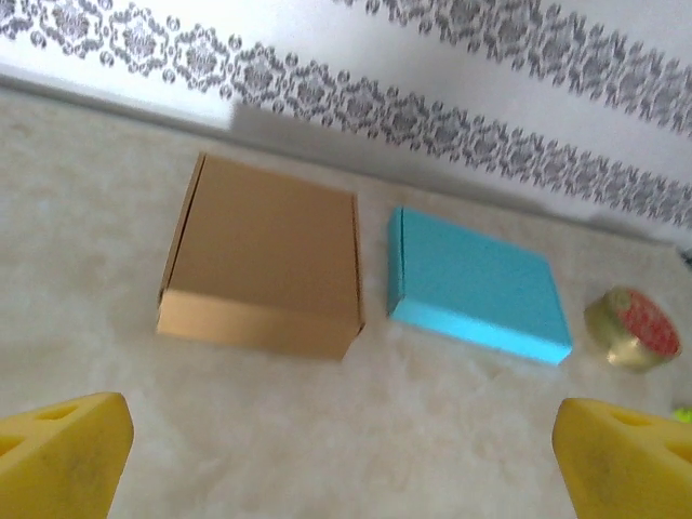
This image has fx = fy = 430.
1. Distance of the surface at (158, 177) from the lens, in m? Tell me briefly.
Close to 0.414 meters.
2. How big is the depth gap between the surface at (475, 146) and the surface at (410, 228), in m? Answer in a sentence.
The surface at (475, 146) sits 0.099 meters further back.
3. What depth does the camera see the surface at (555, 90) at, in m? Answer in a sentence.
The surface at (555, 90) sits about 0.501 meters away.
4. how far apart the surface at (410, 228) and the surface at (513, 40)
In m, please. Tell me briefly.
Around 0.230 meters.
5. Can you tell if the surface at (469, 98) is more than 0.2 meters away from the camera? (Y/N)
Y
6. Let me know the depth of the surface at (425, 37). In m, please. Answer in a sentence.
I'd estimate 0.441 meters.
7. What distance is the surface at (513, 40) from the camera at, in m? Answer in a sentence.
I'd estimate 0.451 meters.
